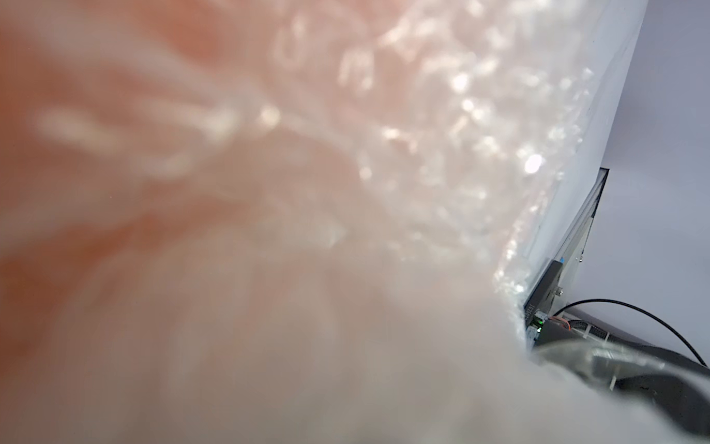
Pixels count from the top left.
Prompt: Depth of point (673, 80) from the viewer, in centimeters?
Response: 41.7 cm

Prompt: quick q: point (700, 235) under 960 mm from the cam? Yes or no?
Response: Yes

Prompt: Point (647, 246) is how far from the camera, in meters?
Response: 0.533 m

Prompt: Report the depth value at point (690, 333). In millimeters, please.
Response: 555 mm

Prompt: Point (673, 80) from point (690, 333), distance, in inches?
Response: 15.0 in

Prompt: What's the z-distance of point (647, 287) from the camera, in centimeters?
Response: 56.2 cm

